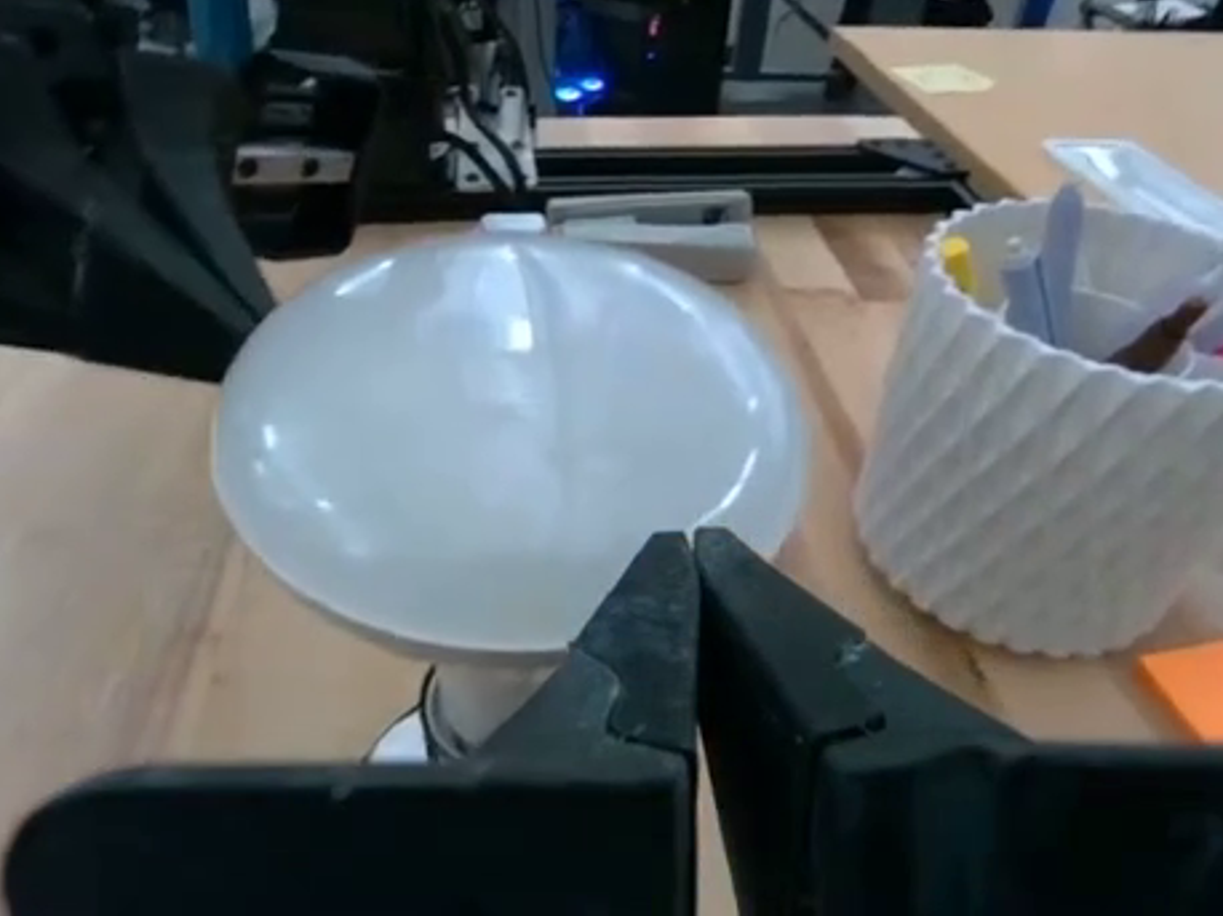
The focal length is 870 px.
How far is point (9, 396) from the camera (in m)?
0.400
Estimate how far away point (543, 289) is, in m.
0.150
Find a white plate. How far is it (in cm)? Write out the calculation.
Pixel: (511, 404)
Opposite edges: (259, 555), (743, 322)
Apparent span = √((743 − 259)² + (555 − 322)²) = 537 px
True span ≈ 8.5 cm
Distance = focal length × true span ÷ apparent span = 870 × 8.5 ÷ 537 = 13.8 cm
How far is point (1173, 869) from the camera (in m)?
0.035
